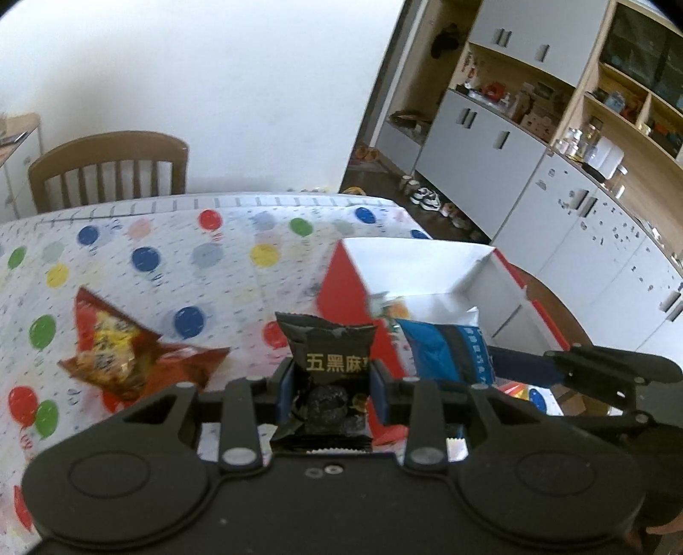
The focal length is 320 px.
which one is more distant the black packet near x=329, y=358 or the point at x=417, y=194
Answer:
point at x=417, y=194
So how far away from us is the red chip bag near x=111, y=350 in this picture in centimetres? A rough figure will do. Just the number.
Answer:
23
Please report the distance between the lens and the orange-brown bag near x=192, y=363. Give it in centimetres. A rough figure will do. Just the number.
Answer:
26
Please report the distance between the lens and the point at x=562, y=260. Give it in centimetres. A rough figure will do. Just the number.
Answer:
156
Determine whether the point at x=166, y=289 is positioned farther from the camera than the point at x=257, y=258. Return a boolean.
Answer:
false
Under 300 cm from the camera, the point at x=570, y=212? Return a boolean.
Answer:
true
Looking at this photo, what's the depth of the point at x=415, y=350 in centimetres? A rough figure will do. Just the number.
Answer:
17
